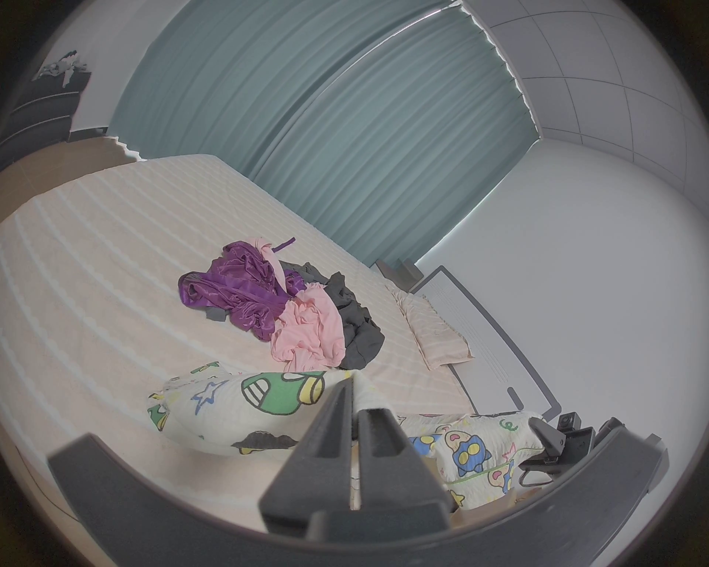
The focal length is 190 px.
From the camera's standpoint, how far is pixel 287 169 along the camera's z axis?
1272mm

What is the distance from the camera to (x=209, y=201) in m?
0.582

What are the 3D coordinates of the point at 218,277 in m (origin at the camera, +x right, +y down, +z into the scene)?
(-0.274, -0.012, 0.336)

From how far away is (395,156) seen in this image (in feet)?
4.435

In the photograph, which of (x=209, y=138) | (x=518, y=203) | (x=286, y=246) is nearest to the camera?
(x=286, y=246)

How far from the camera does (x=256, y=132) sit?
3.449 feet

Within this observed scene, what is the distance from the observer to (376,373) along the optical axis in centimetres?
59.4

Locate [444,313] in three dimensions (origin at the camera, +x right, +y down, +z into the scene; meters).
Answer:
(0.731, 0.242, 1.448)

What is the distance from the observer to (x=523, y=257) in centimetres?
114.5

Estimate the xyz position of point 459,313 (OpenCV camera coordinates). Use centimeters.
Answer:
(81.2, 23.3, 134.8)

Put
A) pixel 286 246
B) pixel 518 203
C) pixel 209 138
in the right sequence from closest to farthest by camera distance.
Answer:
pixel 286 246
pixel 209 138
pixel 518 203

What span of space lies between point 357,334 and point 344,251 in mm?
928

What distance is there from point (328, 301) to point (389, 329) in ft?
1.779

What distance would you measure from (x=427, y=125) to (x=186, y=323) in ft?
6.187

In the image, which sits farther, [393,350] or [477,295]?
[477,295]

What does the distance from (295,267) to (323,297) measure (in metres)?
0.206

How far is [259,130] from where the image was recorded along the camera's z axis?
1.050 m

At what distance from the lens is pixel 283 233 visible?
858 mm

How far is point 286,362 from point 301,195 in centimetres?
137.0

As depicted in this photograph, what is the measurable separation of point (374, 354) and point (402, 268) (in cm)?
152.7

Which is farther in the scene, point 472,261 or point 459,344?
point 472,261

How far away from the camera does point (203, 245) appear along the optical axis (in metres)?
0.433

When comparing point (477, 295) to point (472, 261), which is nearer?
point (477, 295)
